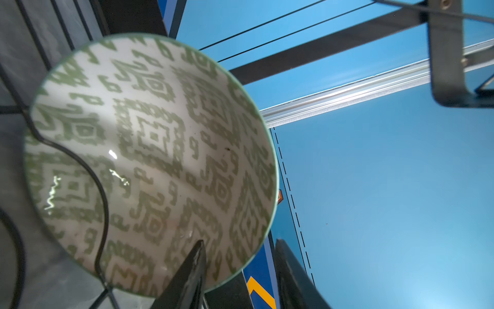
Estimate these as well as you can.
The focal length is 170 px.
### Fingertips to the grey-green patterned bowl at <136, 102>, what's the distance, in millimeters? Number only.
99

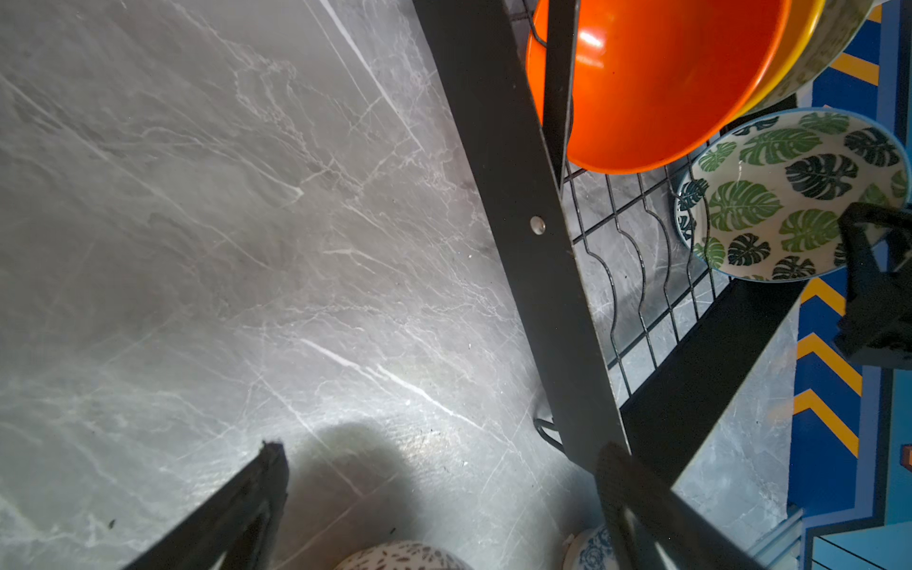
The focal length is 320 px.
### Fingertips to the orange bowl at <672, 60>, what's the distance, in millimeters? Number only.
212

